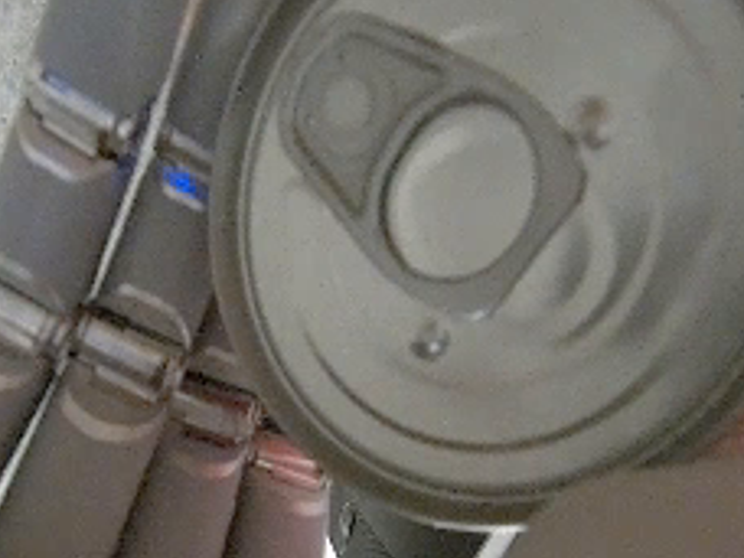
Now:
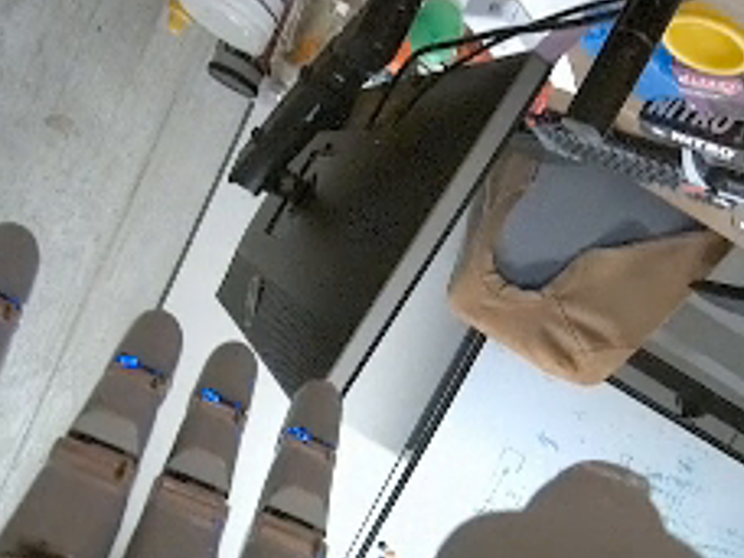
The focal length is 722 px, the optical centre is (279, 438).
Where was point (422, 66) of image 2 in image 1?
hidden
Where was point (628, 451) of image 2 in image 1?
out of view
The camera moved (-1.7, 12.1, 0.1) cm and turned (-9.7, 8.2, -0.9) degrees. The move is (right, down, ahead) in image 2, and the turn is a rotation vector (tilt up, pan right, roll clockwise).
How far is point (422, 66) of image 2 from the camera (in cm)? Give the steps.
In image 1: hidden, so can't triangulate
Estimated depth ~ 87.2 cm
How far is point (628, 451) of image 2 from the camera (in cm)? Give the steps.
In image 1: out of view, so can't triangulate
Estimated depth ~ 200.0 cm
